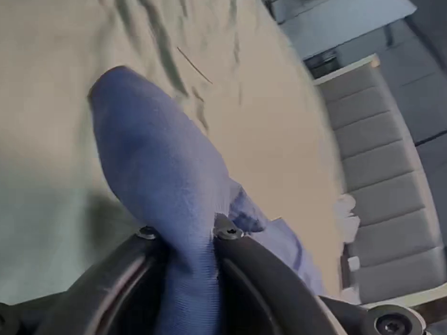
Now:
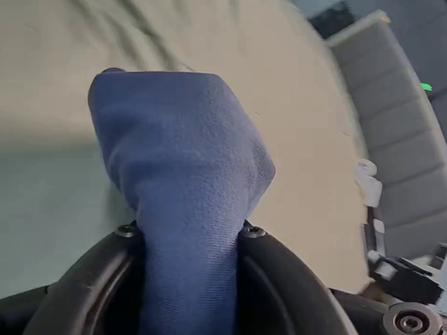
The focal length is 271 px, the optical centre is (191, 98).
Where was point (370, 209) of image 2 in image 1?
[346, 245]
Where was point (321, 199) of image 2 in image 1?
[301, 223]
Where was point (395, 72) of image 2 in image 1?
[381, 114]
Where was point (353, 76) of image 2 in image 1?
[339, 115]
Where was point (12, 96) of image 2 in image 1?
[3, 15]
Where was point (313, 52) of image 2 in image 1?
[302, 85]
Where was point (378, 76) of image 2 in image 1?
[364, 117]
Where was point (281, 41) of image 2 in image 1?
[274, 63]
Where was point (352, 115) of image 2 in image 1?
[334, 153]
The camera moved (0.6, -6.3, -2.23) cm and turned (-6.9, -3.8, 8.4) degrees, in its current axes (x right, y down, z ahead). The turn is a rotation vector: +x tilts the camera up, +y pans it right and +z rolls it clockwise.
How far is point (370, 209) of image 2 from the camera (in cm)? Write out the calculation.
Match in image 1: (346, 245)
Lens distortion: too large to triangulate
Depth: about 78.7 cm
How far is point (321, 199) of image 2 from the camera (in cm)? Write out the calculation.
Match in image 1: (301, 223)
Lens distortion: too large to triangulate
Depth: about 53.3 cm
